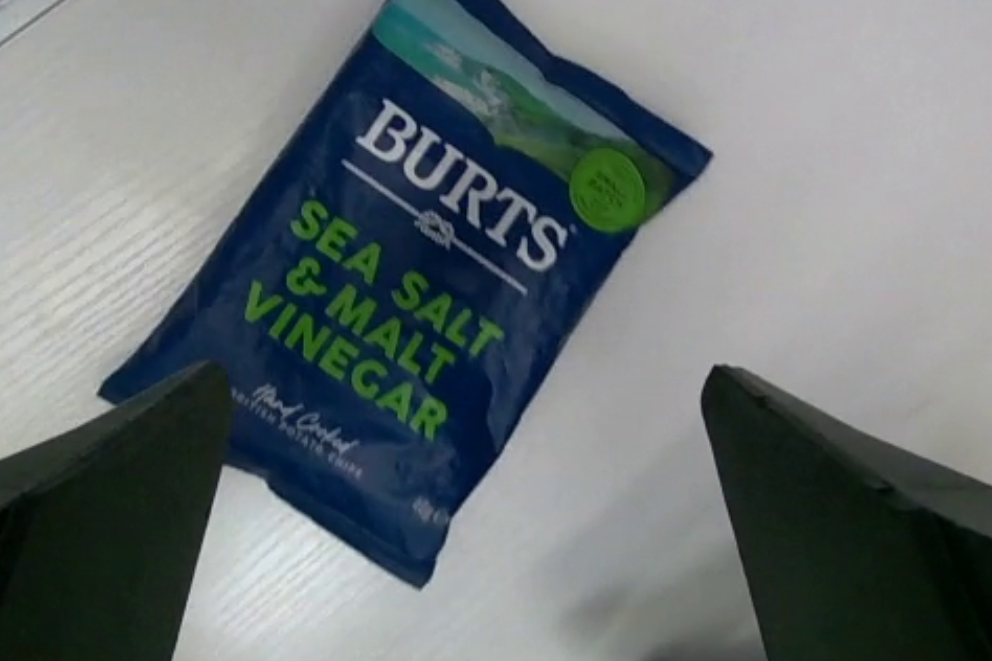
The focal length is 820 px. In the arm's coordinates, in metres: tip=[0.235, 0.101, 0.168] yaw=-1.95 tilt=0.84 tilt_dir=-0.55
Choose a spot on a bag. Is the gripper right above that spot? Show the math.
Bag: pixel (402, 279)
Going straight down, the gripper lands at: (405, 320)
Error right in the image: about -0.001 m
Error up in the image: about 0.014 m
Image right, in the arm's axes = (cos(yaw), sin(yaw)) = (cos(-1.95), sin(-1.95)) = (-0.370, -0.929)
Image up, in the arm's axes = (-sin(yaw), cos(yaw)) = (0.929, -0.370)
Move = error right * image right + error up * image up = -0.001 * (-0.370, -0.929) + 0.014 * (0.929, -0.370) = (0.013, -0.004) m
New position = tip + move = (0.235, 0.101) + (0.013, -0.004) = (0.248, 0.097) m
Distance to move = sqrt(0.013^2 + (-0.004)^2) = 0.014 m
Lined up (within 0.02 m)? 0.014 < 0.02, so yes
